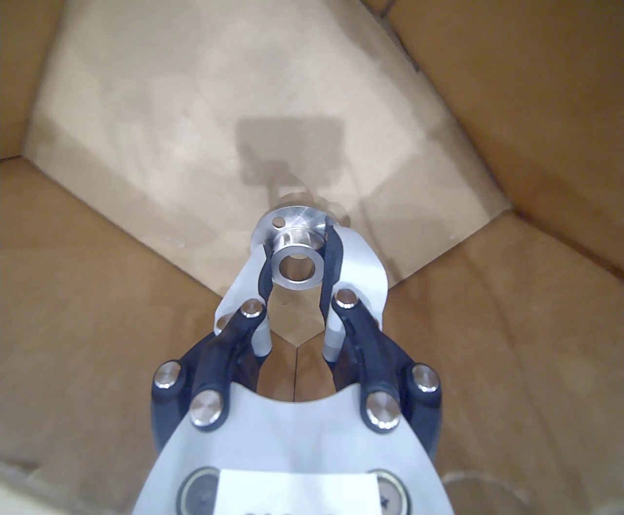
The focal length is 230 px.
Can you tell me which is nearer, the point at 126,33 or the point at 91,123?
the point at 126,33

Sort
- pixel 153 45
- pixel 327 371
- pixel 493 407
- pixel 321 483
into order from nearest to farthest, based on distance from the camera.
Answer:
1. pixel 321 483
2. pixel 493 407
3. pixel 153 45
4. pixel 327 371

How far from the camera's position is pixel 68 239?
0.15 metres

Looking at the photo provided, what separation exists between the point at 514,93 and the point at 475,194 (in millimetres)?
87

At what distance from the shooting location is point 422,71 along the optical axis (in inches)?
4.65

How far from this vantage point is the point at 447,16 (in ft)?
0.24

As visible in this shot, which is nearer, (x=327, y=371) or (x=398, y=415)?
(x=398, y=415)

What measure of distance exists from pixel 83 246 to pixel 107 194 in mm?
41

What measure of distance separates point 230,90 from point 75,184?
0.14 meters

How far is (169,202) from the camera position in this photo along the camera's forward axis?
0.17m

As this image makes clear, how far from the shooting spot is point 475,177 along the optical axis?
145mm

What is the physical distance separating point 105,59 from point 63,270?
130 mm

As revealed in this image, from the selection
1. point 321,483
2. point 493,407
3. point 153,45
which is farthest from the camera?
point 153,45

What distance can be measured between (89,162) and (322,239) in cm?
17.3

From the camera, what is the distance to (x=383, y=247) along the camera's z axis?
0.18m

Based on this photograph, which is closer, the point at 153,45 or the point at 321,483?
the point at 321,483

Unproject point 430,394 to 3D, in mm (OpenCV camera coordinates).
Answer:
(37, 42, 65)

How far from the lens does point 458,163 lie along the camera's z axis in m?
0.14

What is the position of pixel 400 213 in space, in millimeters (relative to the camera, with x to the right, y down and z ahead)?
(68, -25, 162)

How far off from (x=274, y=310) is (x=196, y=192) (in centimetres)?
12.1

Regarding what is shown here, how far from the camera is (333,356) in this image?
90 mm

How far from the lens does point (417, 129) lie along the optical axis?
13.4 centimetres

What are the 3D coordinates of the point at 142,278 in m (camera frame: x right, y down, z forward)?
(-0.122, 0.022, 0.173)
